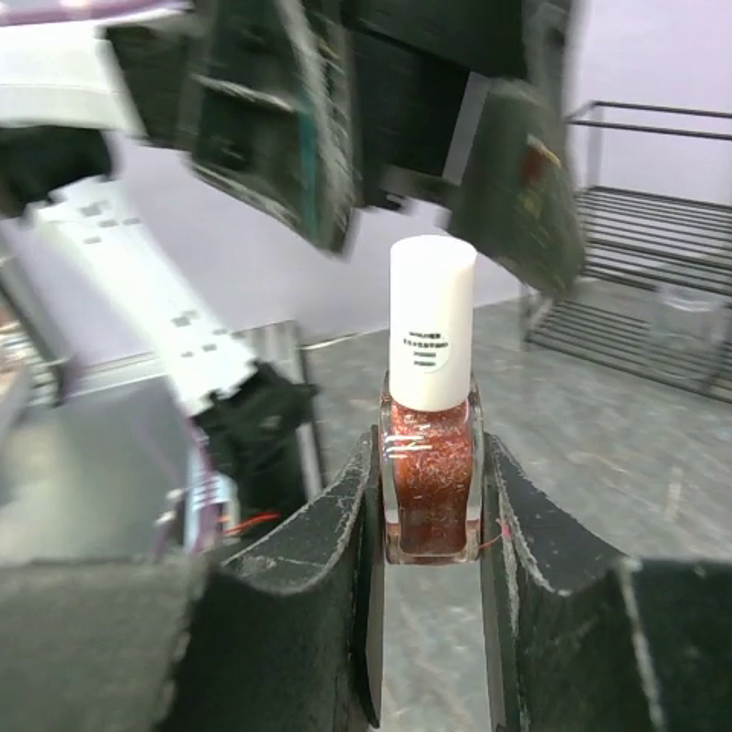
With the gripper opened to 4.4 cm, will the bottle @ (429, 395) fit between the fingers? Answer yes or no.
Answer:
Yes.
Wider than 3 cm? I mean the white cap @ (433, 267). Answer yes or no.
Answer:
No.
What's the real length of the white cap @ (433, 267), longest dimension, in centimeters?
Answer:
Approximately 3.2 cm.
